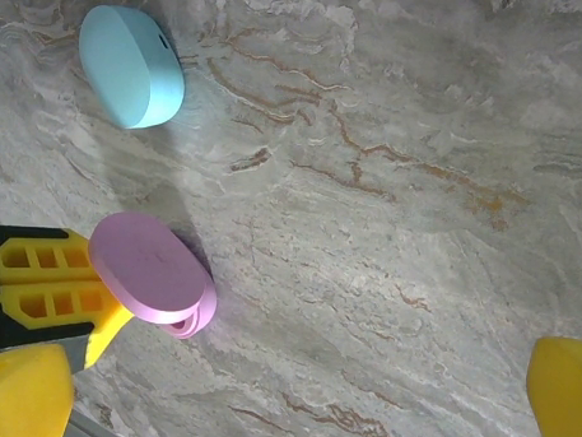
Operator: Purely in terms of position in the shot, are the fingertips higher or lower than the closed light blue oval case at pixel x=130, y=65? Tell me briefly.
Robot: In the shot, the fingertips appear lower than the closed light blue oval case at pixel x=130, y=65.
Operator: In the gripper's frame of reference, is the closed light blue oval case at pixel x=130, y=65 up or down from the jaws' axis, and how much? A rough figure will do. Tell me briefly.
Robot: Shift 1 inch up.
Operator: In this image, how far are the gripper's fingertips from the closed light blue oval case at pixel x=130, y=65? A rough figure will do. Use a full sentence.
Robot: The Euclidean distance from the gripper fingertips to the closed light blue oval case at pixel x=130, y=65 is 7 inches.
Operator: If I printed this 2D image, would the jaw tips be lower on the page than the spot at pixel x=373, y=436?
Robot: No.
